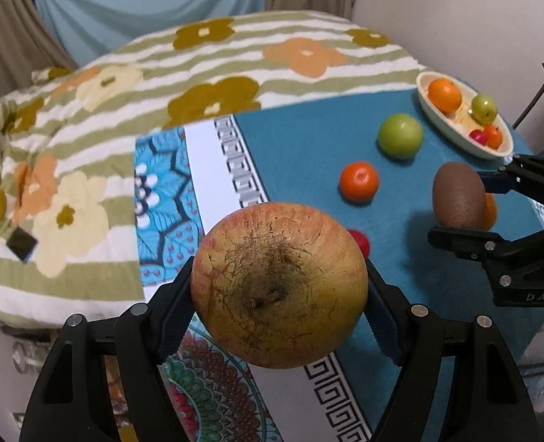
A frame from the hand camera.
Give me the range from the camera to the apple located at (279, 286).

I'd say 7.7 centimeters.

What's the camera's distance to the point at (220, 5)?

That's 96.8 centimeters.

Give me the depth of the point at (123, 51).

It's 70.9 centimeters away.

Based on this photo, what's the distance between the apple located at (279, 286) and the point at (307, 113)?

26.2 centimeters

